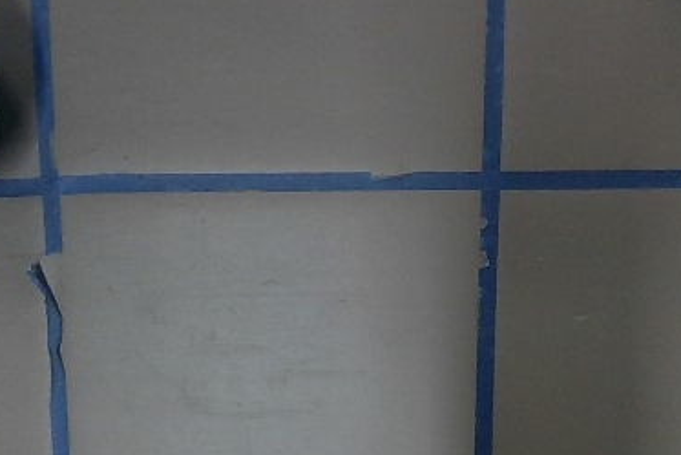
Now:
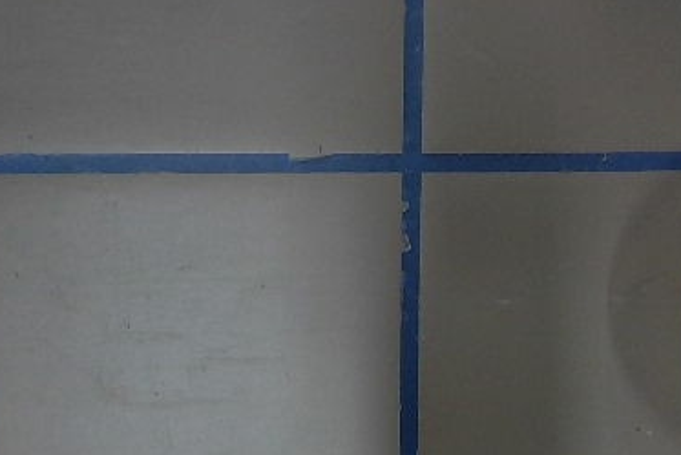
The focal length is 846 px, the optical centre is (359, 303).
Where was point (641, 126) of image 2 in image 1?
out of view
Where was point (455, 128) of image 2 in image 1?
[533, 147]
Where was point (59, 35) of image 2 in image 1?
[154, 61]
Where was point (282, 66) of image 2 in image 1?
[365, 88]
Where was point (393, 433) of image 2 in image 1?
[469, 447]
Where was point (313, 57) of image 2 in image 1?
[395, 79]
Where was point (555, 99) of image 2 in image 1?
[634, 118]
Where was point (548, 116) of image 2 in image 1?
[626, 134]
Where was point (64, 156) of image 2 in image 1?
[157, 175]
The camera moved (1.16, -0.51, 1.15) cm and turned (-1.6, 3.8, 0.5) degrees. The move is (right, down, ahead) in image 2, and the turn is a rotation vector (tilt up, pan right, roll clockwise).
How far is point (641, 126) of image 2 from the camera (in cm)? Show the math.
Match in image 1: out of view, so can't triangulate
Depth ≈ 44.2 cm
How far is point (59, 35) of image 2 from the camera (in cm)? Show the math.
Match in image 1: (154, 61)
Lens distortion: small
Without the rotation = (154, 61) rotated by (1.6, -3.8, -0.5) degrees = (89, 33)
Parallax in x = 89 - 59 = 30 px
Pixels from centre = 89 - 359 = -270 px
Depth = (focal length × move right - pixels from centre × move ahead) / parallax = (846 × 1.16 - (-270) × 1.15) / 30 = (981.36 - (-310.5)) / 30 = 1291.86 / 30 = 43.1 cm
